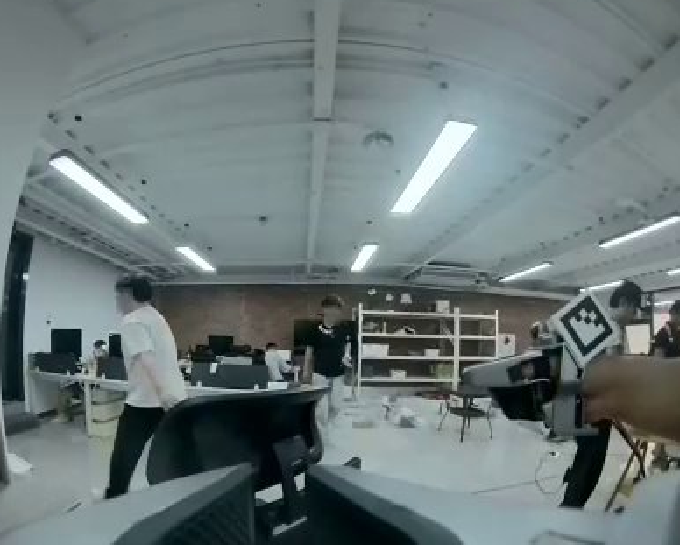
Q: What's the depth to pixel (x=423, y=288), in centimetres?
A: 572.5
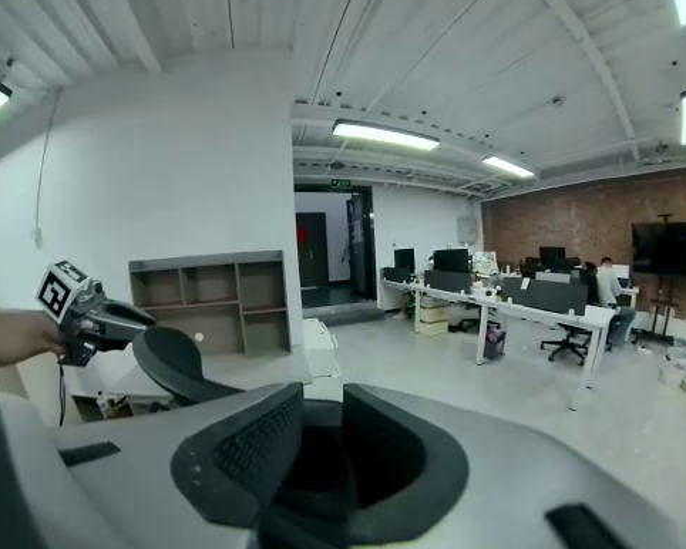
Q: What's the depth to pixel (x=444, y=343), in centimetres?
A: 292.8
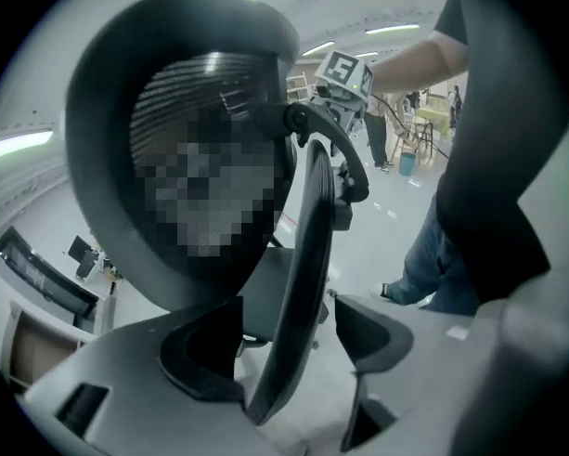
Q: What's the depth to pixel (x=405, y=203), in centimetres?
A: 130.4
